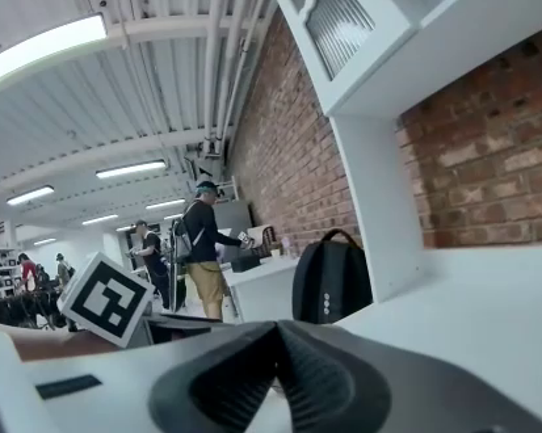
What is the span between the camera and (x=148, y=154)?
3.201 m

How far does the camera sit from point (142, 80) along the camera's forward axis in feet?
5.693

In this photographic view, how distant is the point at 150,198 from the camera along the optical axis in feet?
12.428

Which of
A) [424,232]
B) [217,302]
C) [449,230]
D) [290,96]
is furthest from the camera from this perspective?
[217,302]

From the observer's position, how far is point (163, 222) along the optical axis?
3.950m

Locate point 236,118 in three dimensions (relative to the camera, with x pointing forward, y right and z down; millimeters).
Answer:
(2487, -462, -1308)

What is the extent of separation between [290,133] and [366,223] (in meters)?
1.045

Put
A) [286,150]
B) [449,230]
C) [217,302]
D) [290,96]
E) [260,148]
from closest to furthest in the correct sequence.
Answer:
[449,230] → [290,96] → [286,150] → [217,302] → [260,148]

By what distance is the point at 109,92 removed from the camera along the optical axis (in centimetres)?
169.7

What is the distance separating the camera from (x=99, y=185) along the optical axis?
3.448 m

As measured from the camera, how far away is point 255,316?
3.867 feet

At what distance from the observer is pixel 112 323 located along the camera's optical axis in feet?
0.430

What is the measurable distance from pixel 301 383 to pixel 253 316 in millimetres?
1238

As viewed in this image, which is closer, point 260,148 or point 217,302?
point 217,302

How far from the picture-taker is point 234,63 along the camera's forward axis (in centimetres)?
151.5

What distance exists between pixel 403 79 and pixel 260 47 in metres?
1.632

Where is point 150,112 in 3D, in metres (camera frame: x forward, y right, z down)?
(2.285, -1.636, -1.408)

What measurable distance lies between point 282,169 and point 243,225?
1247 mm

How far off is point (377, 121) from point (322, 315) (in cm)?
68.8

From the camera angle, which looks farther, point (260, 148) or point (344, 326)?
point (260, 148)

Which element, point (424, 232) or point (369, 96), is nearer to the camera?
point (369, 96)

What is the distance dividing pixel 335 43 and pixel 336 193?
2.317 feet

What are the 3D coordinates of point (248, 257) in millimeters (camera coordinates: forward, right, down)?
(1553, -178, 329)
